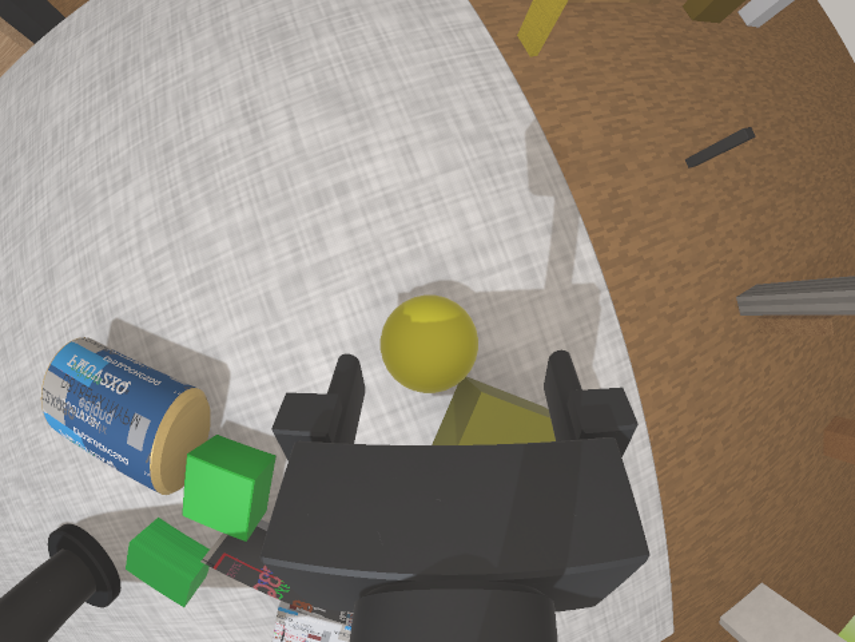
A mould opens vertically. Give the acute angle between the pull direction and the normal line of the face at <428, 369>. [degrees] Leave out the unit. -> 26
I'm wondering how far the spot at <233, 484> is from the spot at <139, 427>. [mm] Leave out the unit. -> 65
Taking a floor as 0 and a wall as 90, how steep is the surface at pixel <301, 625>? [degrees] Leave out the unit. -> 0
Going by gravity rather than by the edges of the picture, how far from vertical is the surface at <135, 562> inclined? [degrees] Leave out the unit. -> 90
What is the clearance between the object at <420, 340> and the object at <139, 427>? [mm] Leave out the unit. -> 119
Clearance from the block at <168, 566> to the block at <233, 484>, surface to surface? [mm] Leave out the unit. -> 56
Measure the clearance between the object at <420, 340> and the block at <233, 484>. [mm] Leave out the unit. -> 103
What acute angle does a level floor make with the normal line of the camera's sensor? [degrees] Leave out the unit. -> 86
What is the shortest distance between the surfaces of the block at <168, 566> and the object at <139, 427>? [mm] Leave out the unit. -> 61
